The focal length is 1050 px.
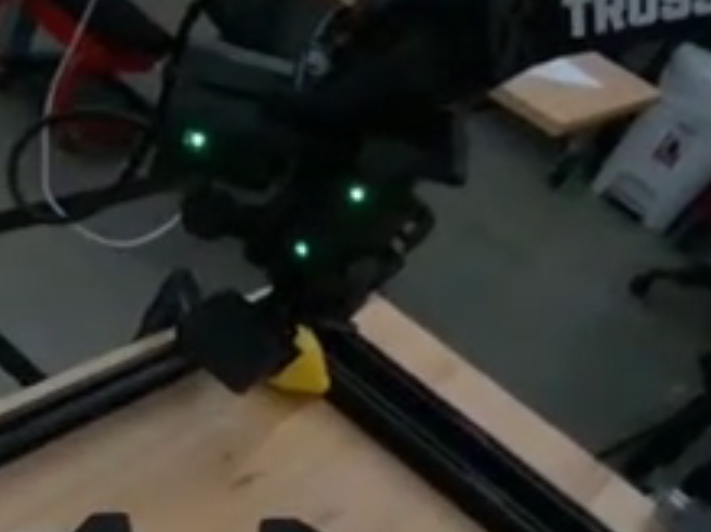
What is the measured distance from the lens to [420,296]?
3322 millimetres

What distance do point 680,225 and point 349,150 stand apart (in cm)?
453.0

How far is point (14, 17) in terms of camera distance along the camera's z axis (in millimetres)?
3443

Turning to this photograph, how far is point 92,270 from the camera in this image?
262.4 centimetres

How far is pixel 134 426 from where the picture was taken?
65.0 cm

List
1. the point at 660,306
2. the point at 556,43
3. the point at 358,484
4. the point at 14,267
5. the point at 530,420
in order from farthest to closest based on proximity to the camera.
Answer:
1. the point at 660,306
2. the point at 14,267
3. the point at 530,420
4. the point at 358,484
5. the point at 556,43

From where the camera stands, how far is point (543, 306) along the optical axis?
368.0 centimetres

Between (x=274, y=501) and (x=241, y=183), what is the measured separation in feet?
0.723

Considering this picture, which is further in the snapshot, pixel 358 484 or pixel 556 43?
pixel 358 484

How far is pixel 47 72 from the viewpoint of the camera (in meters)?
3.465

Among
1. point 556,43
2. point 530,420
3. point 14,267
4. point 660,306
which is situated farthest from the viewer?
point 660,306

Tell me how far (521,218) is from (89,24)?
185.8cm

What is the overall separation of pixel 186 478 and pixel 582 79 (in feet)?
7.401

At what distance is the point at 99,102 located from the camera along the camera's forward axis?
3.381 metres

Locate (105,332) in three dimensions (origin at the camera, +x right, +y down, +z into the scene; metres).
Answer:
(-0.581, 0.150, 2.418)

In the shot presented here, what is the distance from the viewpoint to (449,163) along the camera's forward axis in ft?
1.791

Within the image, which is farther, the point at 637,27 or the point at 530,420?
the point at 530,420

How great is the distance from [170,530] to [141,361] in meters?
0.147

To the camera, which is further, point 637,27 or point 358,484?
point 358,484

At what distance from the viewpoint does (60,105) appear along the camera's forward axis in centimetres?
325.3

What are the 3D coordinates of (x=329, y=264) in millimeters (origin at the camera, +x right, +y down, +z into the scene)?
(-16, -1, 587)

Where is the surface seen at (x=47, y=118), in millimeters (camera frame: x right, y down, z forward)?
(-904, -444, 3062)

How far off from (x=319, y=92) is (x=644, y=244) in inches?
171.56
